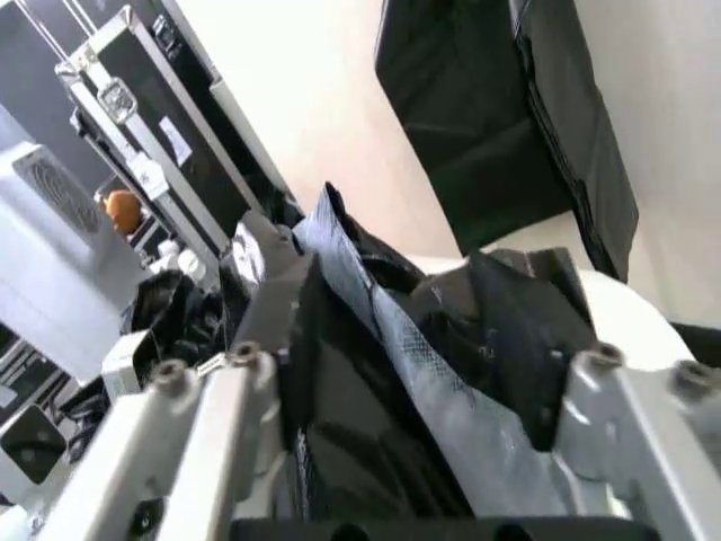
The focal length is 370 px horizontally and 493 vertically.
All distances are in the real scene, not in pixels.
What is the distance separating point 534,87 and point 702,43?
0.489ft

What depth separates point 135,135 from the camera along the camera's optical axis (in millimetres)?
1061

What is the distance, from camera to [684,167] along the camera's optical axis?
35.2 centimetres

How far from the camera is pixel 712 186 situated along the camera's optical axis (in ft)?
1.136

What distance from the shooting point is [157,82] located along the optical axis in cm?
108.5

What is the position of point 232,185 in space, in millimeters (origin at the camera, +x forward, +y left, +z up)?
(1277, 427, 227)

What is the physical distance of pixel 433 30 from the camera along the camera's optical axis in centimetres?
36.9

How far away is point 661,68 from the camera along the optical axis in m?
0.319

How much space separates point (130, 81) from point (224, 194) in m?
0.361

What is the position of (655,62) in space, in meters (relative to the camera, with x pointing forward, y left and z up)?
(0.320, -0.266, 0.139)

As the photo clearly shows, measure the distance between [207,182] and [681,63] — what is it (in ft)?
3.927

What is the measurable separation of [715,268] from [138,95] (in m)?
1.275

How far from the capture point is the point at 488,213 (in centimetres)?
49.5

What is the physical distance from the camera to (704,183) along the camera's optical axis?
349 millimetres

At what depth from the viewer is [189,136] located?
1.165 meters

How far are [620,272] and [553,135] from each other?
0.153 meters

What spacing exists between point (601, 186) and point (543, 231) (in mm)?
168

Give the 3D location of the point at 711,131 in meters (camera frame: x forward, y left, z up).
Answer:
(0.323, -0.319, 0.094)
